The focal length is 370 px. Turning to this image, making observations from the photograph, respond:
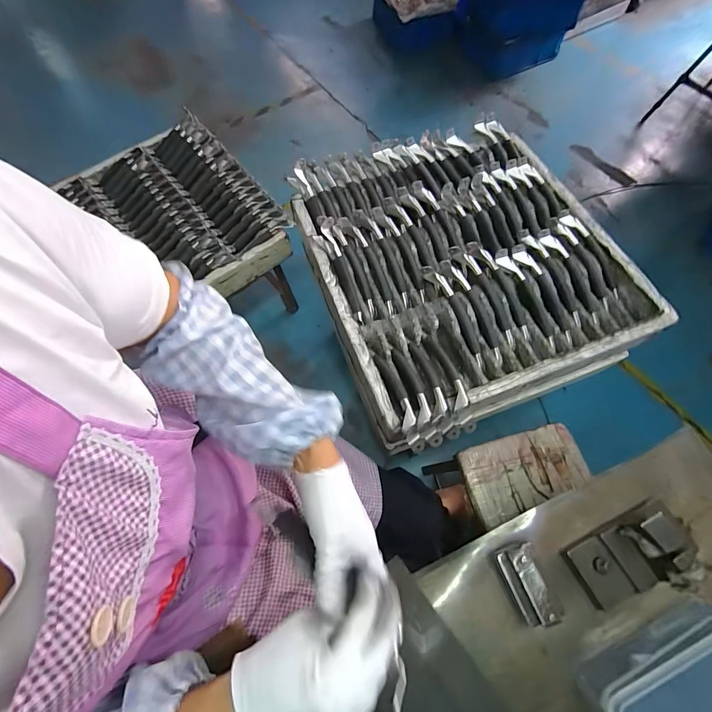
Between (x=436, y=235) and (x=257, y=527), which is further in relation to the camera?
(x=436, y=235)

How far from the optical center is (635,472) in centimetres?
45.7

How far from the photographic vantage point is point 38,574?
0.663ft

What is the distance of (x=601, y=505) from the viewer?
439 mm

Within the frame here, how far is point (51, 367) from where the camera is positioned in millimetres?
199

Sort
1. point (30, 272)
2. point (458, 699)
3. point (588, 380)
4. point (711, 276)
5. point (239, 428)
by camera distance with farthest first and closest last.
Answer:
1. point (711, 276)
2. point (588, 380)
3. point (458, 699)
4. point (239, 428)
5. point (30, 272)

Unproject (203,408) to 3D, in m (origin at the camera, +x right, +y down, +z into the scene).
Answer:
(-0.168, 0.057, 0.401)

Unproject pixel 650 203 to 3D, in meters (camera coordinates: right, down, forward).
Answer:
(1.386, -0.716, 1.718)

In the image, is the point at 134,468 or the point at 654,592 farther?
the point at 654,592

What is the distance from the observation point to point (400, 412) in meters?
0.566

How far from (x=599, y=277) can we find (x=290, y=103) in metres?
2.100

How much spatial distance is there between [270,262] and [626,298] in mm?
780

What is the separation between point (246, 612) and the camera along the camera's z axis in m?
0.437

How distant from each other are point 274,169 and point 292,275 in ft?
2.873

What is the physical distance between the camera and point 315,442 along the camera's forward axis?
331 mm

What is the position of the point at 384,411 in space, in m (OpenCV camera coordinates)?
(0.045, 0.086, 0.570)

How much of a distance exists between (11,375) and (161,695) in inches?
10.21

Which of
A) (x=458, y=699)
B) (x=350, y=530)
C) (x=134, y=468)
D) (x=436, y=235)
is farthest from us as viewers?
(x=436, y=235)

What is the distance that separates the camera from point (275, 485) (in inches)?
20.12

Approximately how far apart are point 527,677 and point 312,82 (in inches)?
107.18

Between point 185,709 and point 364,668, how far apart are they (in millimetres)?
136

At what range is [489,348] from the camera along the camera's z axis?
651 millimetres

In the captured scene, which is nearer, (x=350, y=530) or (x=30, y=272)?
(x=30, y=272)
